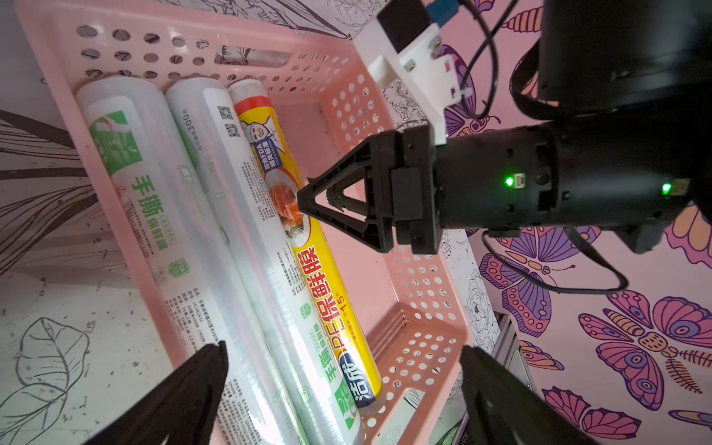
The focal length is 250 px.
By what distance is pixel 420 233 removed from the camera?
0.14 m

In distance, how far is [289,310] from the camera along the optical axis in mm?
188

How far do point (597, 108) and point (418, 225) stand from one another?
90 mm

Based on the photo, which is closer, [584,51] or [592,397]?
[584,51]

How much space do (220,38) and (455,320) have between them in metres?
0.34

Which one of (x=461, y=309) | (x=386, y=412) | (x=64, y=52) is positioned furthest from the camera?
(x=461, y=309)

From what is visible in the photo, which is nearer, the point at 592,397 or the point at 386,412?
the point at 386,412

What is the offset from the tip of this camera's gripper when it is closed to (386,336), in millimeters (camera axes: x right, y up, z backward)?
(52, -86, -214)

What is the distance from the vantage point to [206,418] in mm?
84

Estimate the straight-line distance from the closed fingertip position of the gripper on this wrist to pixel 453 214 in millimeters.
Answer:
96

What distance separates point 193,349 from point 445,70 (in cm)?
21.9

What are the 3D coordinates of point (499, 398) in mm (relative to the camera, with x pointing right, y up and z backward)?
(47, -51, -76)

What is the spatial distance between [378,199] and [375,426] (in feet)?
0.66

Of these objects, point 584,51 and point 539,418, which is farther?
point 584,51

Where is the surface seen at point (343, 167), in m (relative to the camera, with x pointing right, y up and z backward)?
(-0.001, 0.032, -0.167)

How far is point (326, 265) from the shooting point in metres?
0.23

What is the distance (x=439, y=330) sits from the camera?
308 mm

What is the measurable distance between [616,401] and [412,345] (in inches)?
19.72

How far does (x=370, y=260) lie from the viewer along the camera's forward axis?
12.67 inches

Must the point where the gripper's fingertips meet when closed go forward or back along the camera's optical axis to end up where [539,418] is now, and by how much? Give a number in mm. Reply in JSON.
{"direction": "back", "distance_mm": 33}

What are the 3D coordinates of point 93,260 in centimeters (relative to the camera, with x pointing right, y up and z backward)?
(-16.4, -2.6, -16.3)

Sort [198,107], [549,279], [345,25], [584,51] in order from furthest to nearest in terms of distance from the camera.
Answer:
1. [549,279]
2. [345,25]
3. [198,107]
4. [584,51]

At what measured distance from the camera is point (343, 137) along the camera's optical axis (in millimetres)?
319

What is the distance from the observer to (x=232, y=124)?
0.19m

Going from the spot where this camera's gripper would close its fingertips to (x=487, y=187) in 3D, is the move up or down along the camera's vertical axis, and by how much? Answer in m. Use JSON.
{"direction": "up", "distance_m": 0.066}

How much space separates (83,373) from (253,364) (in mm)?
97

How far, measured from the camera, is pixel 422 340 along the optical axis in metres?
0.30
